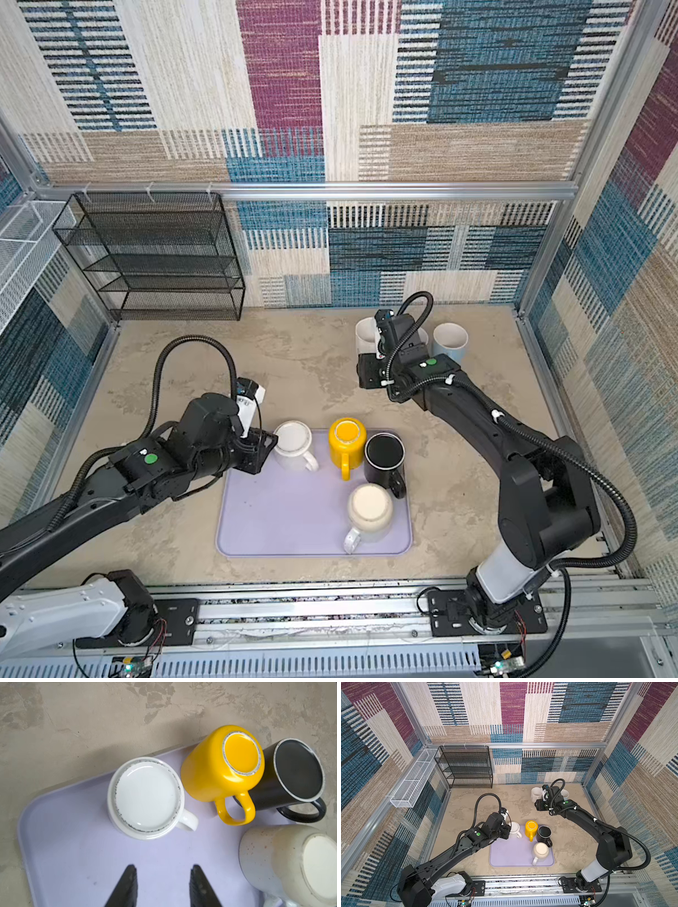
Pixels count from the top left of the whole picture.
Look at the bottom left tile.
Question: For the next grasp on the lavender tray near <71, 868>, shift left or shift right?
Answer: left

Question: Is the target, the speckled cream mug near <292, 862>, left or right of where the fingers are?
Answer: right

Question: How much does the wrist need to advance for the fingertips to be even with the lavender tray near <71, 868>? (Unit: centimetres) Digits only.
Answer: 9.1

